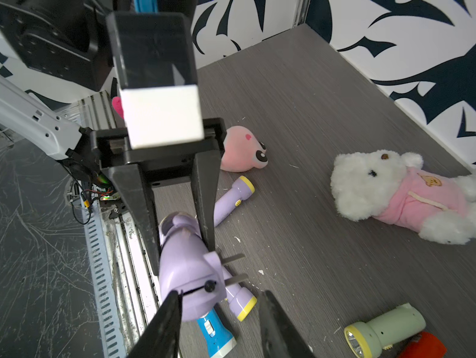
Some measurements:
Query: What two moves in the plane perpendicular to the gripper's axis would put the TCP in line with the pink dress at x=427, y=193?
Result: right 33.8 cm; down 7.8 cm
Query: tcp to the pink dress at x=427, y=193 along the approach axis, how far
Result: about 23.7 cm
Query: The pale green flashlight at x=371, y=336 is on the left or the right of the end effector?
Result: right
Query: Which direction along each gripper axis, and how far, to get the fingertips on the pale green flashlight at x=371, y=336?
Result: right 22.5 cm; down 24.8 cm; forward 12.1 cm
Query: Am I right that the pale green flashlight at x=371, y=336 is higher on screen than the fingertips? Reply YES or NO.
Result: NO
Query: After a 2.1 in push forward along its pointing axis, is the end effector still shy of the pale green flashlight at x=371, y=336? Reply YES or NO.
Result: YES
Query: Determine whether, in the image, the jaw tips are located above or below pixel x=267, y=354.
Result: above
